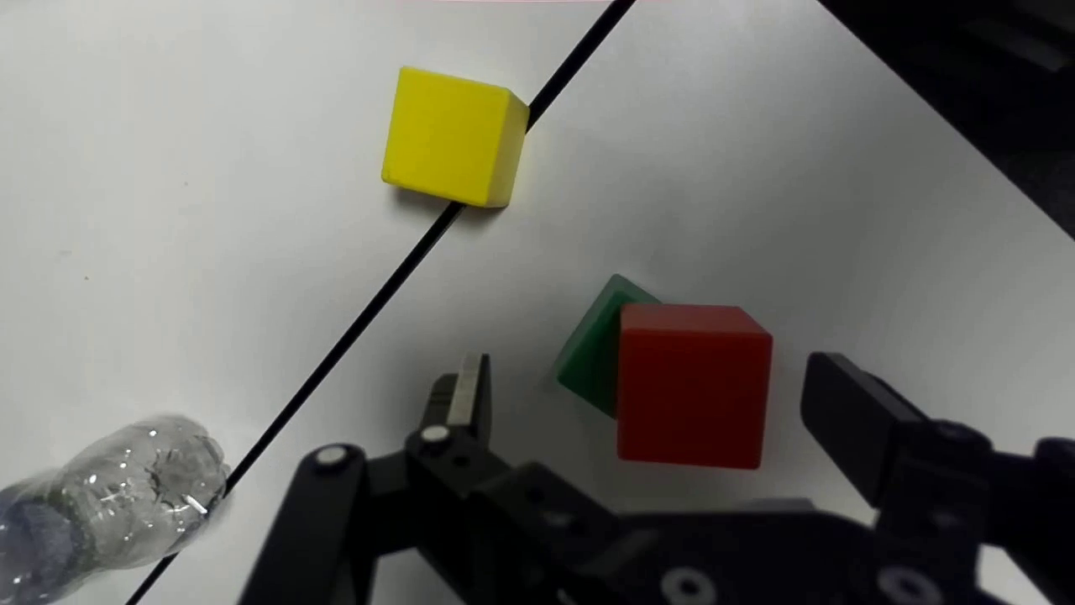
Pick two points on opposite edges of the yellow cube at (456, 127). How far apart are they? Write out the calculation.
True size ≈ 4.9 cm
Edge pixels: (442, 196), (467, 80)
Size in pixels = √((467 - 442)² + (196 - 80)²) = 119 px
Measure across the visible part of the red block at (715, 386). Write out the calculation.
True size ≈ 5.0 cm
Edge pixels: (619, 382), (768, 389)
Size in pixels = √((768 - 619)² + (389 - 382)²) = 149 px
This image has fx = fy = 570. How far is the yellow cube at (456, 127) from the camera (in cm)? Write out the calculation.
Depth = focal length · true size / size in pixels = 570 · 4.9 / 119 = 23.5 cm
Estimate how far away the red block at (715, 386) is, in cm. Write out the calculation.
Depth = focal length · true size / size in pixels = 570 · 5.0 / 149 = 19.1 cm
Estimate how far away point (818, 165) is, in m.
0.27
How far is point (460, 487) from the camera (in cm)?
10.0
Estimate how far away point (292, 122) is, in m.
0.30
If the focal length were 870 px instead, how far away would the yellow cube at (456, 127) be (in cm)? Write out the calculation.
Depth = focal length · true size / size in pixels = 870 · 4.9 / 119 = 35.8 cm
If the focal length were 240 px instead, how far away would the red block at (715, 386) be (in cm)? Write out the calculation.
Depth = focal length · true size / size in pixels = 240 · 5.0 / 149 = 8.1 cm
